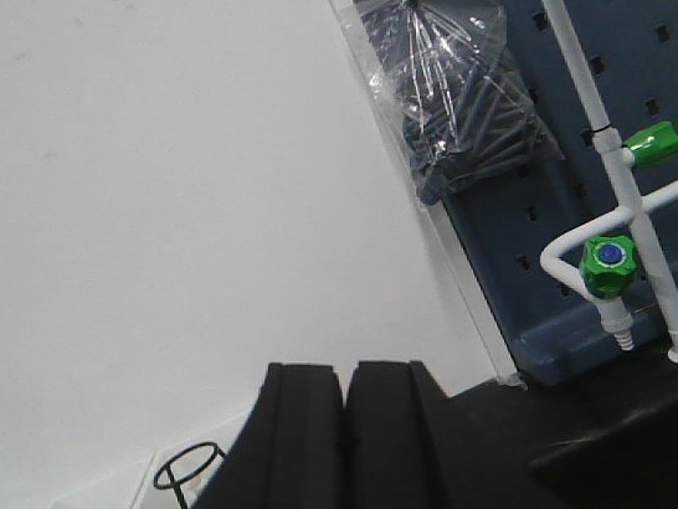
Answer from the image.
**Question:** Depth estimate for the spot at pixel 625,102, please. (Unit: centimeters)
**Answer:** Approximately 78.5 cm.

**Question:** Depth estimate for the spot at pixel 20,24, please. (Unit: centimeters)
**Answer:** Approximately 74.6 cm.

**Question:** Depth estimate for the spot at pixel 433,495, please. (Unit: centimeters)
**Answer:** Approximately 8.2 cm.

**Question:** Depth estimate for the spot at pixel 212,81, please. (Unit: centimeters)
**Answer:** Approximately 77.4 cm.

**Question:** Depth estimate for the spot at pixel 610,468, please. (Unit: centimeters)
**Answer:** Approximately 65.5 cm.

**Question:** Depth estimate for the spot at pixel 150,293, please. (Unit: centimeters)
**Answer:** Approximately 81.1 cm.

